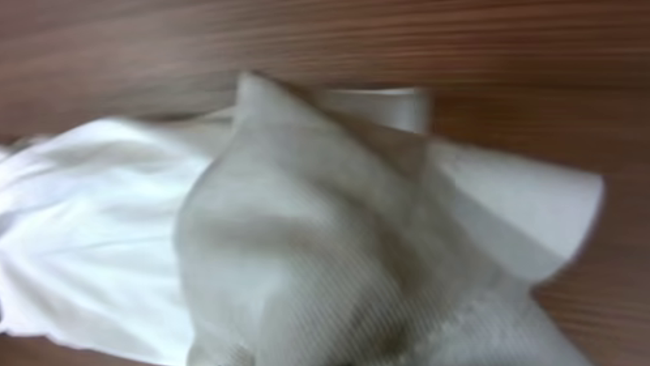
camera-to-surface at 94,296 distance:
25 centimetres
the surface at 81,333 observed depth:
26 centimetres
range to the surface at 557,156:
16 centimetres
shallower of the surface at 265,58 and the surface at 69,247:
the surface at 265,58
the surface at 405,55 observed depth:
17 centimetres
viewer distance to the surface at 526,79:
15 centimetres
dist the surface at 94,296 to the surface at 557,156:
25 centimetres
